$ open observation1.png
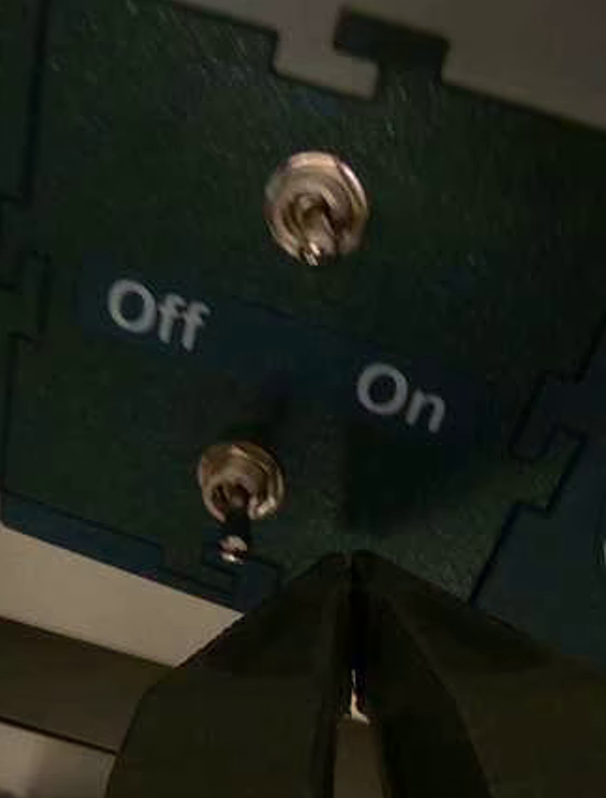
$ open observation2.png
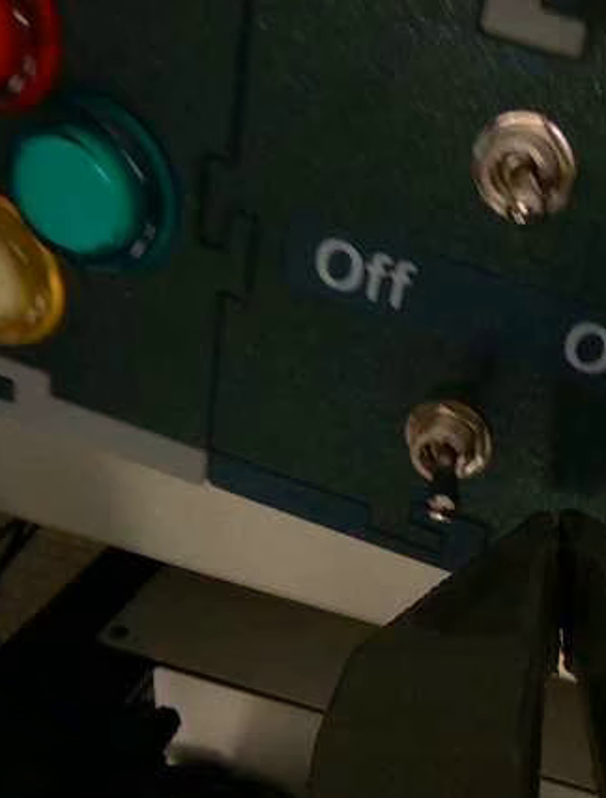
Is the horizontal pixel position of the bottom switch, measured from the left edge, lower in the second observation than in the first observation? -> no
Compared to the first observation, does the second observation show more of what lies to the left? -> yes
